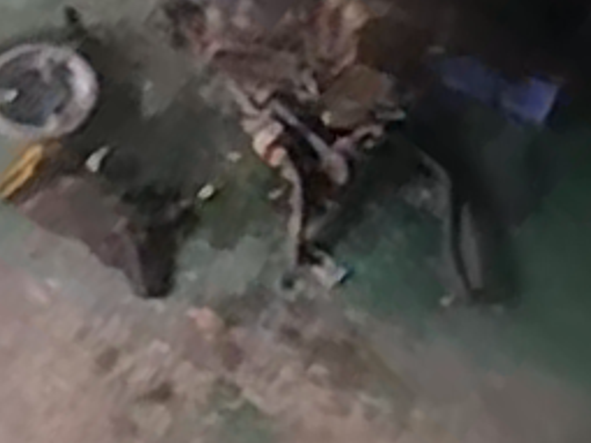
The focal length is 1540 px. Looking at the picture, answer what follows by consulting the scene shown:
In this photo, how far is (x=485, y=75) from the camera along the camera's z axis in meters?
1.566

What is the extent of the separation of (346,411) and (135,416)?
0.204m

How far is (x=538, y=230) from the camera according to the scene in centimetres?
160.5

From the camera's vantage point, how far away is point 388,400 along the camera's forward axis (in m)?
1.487

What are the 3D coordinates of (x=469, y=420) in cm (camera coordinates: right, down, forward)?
(16.4, 18.9, 147.5)

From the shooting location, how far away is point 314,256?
61.06 inches

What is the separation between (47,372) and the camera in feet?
4.742

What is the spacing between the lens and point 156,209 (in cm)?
154.4

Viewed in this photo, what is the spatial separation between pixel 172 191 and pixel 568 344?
42.8cm

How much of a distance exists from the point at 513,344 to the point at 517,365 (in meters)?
0.031

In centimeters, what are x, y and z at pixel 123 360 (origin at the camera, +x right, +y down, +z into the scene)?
(-16.3, 13.2, 146.0)

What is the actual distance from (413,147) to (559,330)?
0.241 meters

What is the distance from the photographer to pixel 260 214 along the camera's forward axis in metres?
1.566

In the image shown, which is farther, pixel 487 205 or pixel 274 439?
pixel 487 205

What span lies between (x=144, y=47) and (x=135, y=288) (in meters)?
0.270

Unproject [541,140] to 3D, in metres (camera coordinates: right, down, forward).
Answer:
(0.253, -0.084, 1.609)

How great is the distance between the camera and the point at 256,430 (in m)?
1.423

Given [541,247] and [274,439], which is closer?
[274,439]

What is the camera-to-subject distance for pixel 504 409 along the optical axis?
58.30 inches

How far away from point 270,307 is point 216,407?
14.1 centimetres
